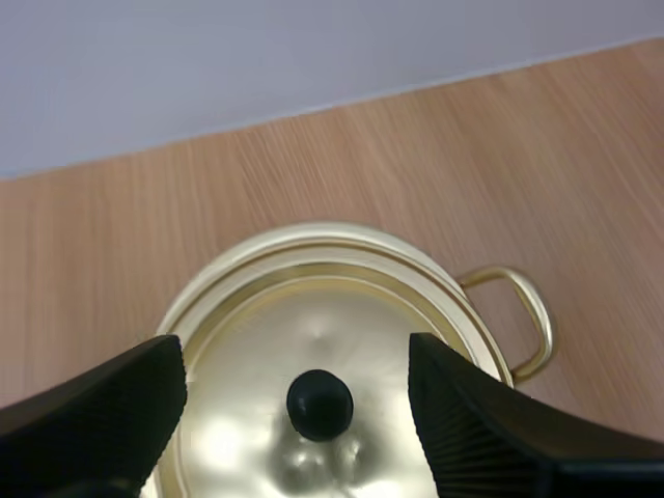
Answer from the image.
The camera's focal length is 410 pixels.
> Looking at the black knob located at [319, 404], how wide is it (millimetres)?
25 millimetres.
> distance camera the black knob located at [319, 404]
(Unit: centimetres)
14.9 centimetres.
